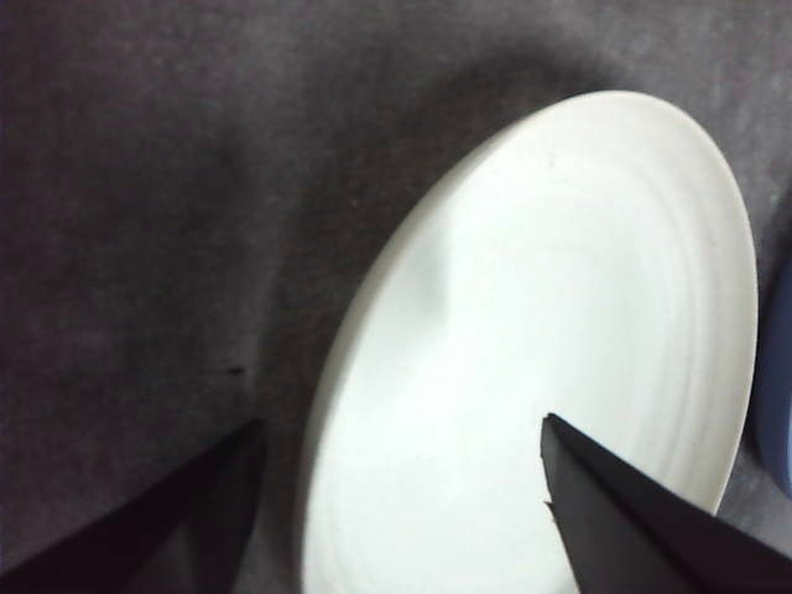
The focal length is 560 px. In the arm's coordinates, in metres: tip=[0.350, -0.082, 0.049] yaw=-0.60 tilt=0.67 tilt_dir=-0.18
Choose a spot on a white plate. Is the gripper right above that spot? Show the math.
White plate: pixel (571, 277)
Going straight down, the gripper lands at: (352, 406)
Gap right in the image ≈ 0.091 m
Gap up in the image ≈ 0.027 m
Image right, in the arm's axes = (cos(yaw), sin(yaw)) = (cos(-0.60), sin(-0.60)) = (0.825, -0.565)
Image up, in the arm's axes = (-sin(yaw), cos(yaw)) = (0.565, 0.825)
Move = gap right × image right + gap up × image up = 0.091 × (0.825, -0.565) + 0.027 × (0.565, 0.825) = (0.090, -0.029) m
Target = tip + move = (0.350, -0.082) + (0.090, -0.029) = (0.440, -0.111) m
Distance to move = √(0.090² + (-0.029)²) = 0.095 m
Lined up (within 0.02 m)? 0.095 ≥ 0.02, so no
